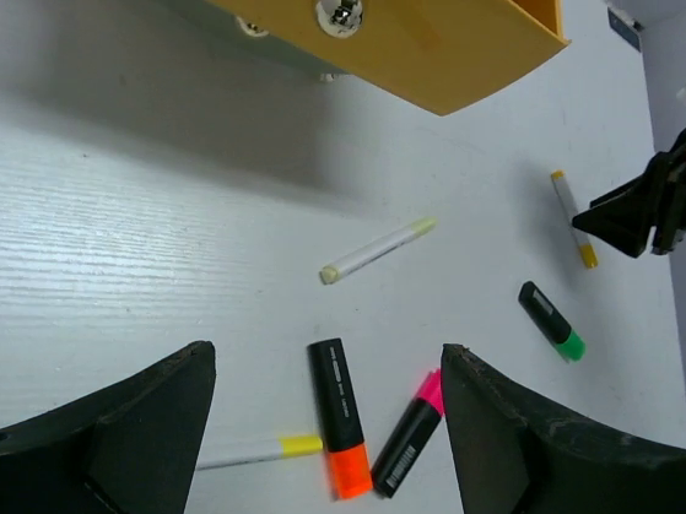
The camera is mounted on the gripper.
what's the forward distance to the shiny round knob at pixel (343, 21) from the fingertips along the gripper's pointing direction roughly 12.7 centimeters
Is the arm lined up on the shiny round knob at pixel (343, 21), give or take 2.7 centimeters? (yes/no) no
